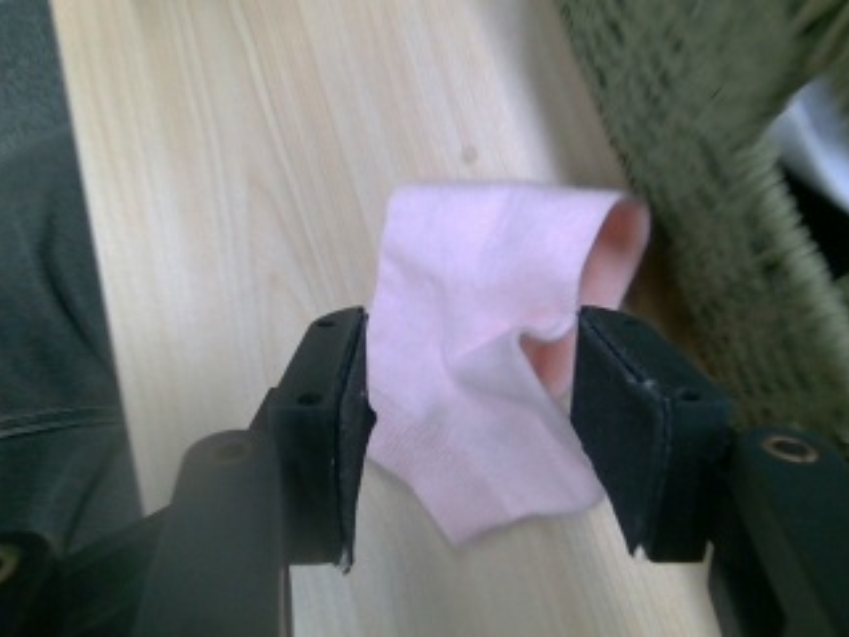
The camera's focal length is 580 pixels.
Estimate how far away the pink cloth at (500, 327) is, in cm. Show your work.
Actual span ≈ 11.0 cm
Endpoints: (466, 539), (523, 188)
Apparent span = √((523 - 466)² + (539 - 188)²) = 356 px
Distance from the camera = focal length × actual span / apparent span = 580 × 11.0 / 356 = 17.9 cm
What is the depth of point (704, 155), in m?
0.126
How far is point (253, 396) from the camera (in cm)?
20.4
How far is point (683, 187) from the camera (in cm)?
14.4
